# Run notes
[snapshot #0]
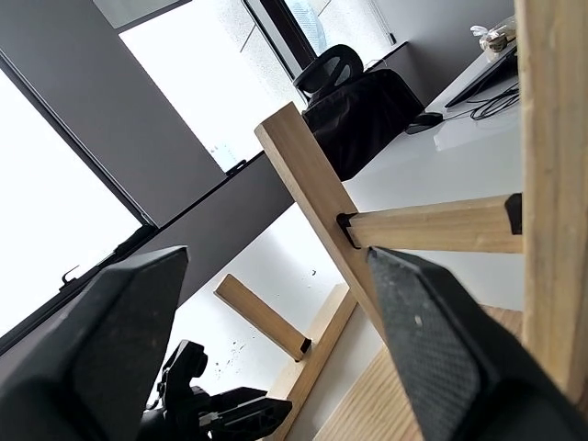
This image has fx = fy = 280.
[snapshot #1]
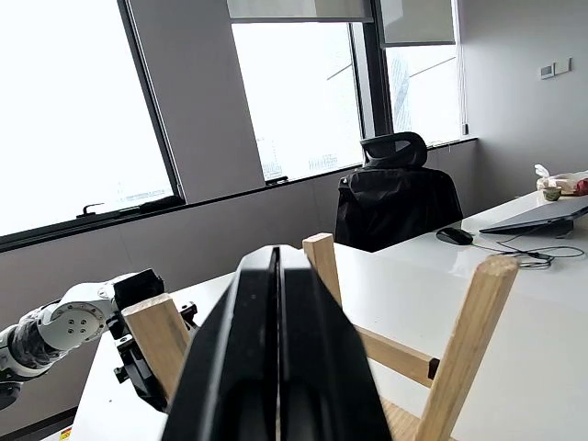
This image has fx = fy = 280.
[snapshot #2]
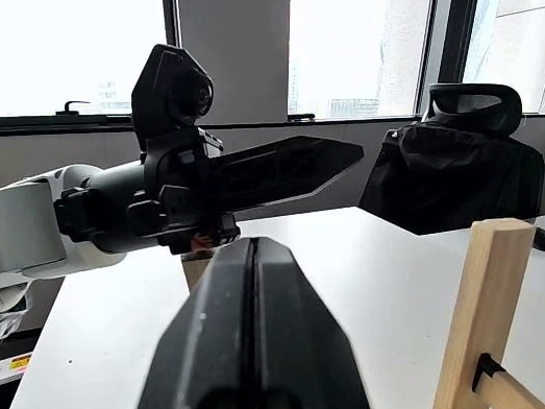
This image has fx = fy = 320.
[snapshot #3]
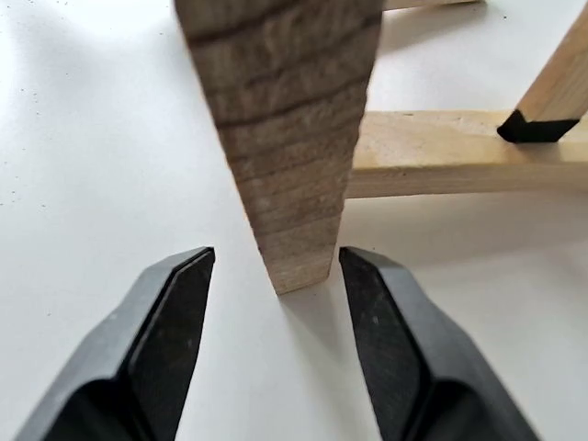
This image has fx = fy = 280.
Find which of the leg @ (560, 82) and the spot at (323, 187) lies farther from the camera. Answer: the leg @ (560, 82)
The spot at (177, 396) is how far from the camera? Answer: 6.9 centimeters
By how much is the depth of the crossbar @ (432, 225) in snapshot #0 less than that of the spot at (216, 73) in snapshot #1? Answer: 125.1 centimeters
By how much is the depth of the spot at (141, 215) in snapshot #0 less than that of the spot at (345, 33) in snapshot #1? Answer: 40.1 centimeters
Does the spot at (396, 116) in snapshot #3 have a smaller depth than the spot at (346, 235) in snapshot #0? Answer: yep
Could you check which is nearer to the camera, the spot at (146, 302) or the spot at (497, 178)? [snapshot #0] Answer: the spot at (146, 302)
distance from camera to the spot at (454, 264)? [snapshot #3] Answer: 13.1 centimeters
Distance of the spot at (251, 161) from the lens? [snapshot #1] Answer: 153.7 centimeters
